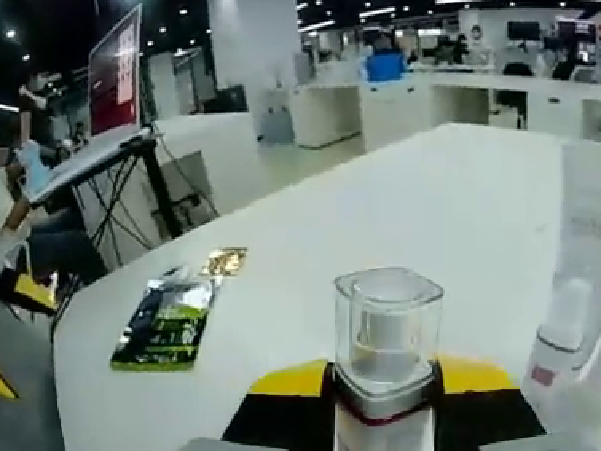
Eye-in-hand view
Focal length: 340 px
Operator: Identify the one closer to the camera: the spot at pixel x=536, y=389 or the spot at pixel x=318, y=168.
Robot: the spot at pixel x=536, y=389
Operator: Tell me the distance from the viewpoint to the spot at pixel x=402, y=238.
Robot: 0.43 m
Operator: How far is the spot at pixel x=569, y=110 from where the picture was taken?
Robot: 1.51 m
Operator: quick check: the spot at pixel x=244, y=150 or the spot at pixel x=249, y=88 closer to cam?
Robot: the spot at pixel x=244, y=150
